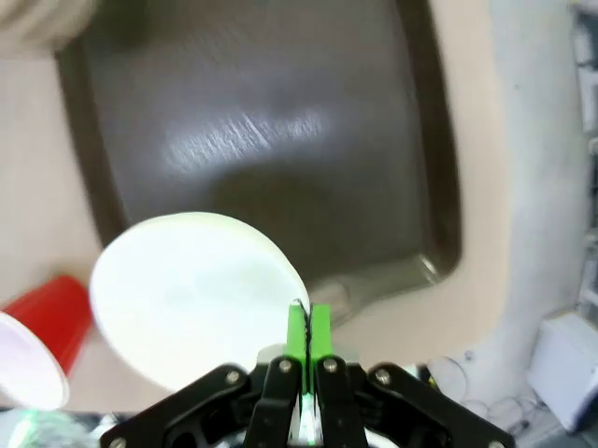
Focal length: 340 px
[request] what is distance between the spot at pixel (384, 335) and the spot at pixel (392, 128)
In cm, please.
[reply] 19.6
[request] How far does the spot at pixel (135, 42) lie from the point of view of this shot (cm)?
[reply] 21.3
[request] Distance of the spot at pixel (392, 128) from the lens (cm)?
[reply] 25.0
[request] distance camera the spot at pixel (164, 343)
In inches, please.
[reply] 6.6
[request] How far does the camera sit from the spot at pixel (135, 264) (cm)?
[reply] 14.9
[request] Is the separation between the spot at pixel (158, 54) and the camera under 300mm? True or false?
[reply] True
